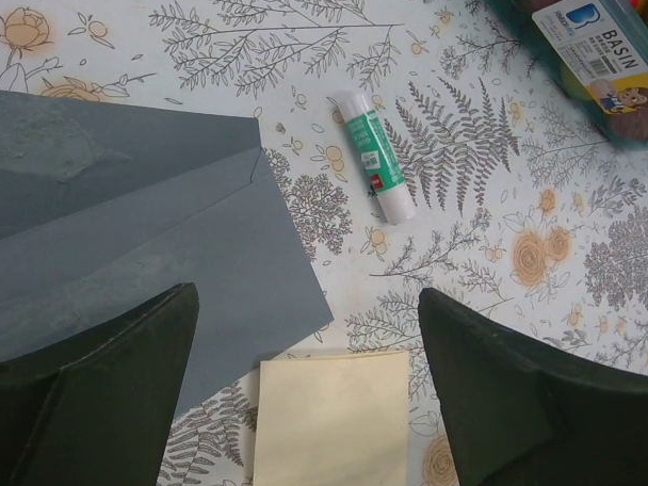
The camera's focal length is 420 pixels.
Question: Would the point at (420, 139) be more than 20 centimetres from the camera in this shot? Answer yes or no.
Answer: yes

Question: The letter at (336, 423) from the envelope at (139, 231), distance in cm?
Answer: around 15.8 centimetres

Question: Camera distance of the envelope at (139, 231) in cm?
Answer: around 20.1 centimetres

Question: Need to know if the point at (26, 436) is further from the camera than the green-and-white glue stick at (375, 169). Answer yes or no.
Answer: no

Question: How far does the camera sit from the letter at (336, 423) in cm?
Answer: around 24.9 centimetres

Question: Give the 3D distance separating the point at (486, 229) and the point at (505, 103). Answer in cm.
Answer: around 10.7 centimetres

